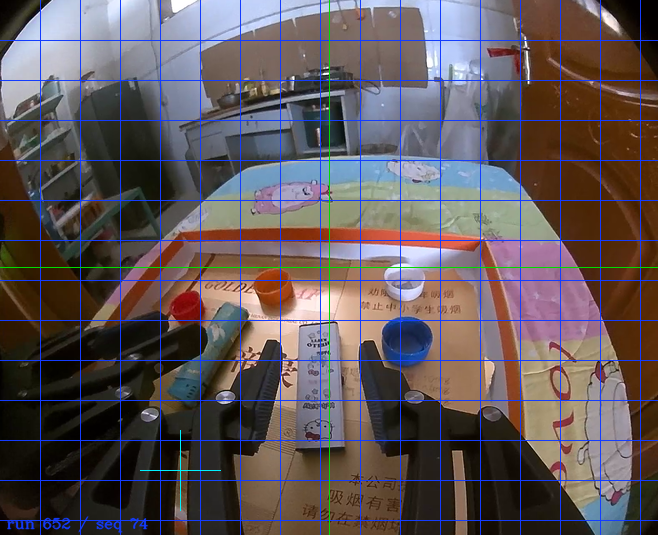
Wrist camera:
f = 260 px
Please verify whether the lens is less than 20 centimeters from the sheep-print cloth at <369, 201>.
no

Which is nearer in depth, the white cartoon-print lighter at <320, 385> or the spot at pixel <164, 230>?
the white cartoon-print lighter at <320, 385>

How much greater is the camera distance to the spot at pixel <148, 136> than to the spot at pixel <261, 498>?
approx. 182.7 centimeters

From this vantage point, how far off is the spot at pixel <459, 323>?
approx. 15.7 centimeters

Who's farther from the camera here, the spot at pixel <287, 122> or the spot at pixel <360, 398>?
the spot at pixel <287, 122>

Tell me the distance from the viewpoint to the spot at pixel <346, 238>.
approx. 21.3 centimeters

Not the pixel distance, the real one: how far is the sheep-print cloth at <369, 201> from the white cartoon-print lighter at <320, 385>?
approx. 23.9 centimeters

